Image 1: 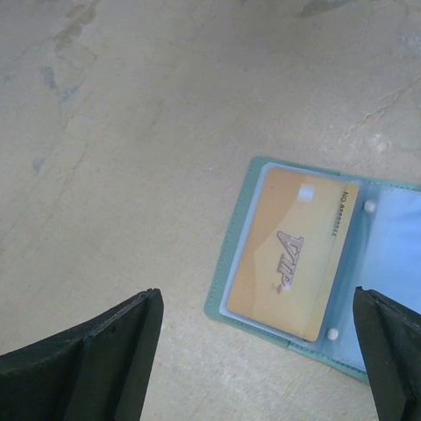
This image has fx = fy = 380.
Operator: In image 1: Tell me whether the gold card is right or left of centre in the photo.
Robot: right
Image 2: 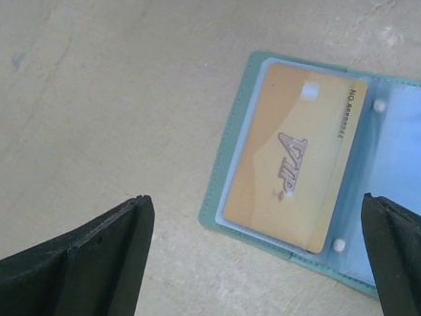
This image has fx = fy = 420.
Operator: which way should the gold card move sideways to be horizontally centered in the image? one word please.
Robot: left
